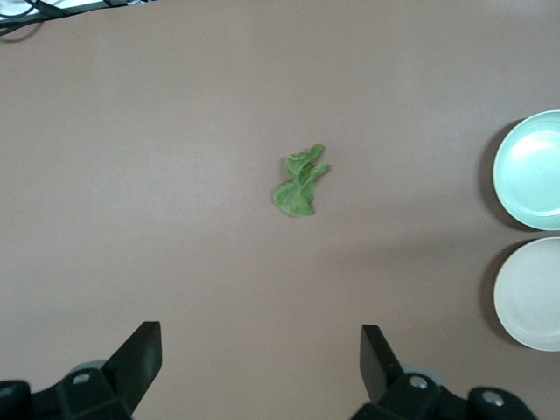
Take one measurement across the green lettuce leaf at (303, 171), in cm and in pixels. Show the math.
True size ≈ 12.1 cm
Opposite edges: (289, 213), (312, 147)
Size in the image = √((312 − 289)² + (213 − 147)²) = 70 px
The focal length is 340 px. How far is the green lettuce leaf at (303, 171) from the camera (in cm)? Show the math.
Distance from the camera = focal length × true size / size in the image = 340 × 12.1 / 70 = 58.8 cm
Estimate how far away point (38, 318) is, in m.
0.633
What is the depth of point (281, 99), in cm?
59.1
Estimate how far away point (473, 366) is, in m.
0.609
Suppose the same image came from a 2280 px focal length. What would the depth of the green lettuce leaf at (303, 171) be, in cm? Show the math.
Distance from the camera = focal length × true size / size in the image = 2280 × 12.1 / 70 = 394.1 cm
